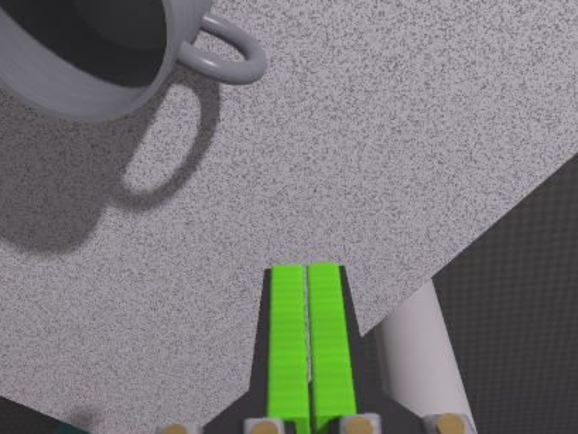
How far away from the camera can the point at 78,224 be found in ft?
1.21

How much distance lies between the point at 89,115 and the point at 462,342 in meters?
1.62

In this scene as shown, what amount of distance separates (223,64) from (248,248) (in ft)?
0.58

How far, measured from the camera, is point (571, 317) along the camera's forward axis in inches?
61.82

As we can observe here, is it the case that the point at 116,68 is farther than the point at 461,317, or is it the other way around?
the point at 461,317

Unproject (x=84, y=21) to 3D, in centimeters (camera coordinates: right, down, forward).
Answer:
(-11.0, -10.5, 28.7)

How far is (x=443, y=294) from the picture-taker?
154.0 cm

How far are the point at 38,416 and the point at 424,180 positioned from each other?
200.4 cm

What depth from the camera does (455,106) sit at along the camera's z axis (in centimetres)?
31.2

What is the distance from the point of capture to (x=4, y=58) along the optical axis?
0.712ft

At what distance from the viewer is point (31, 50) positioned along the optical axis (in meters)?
0.23

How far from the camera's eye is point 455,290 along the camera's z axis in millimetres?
1529

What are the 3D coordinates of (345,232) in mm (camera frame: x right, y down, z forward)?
(39, 11, 363)

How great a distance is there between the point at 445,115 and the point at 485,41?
0.150 ft

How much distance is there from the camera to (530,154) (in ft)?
1.07
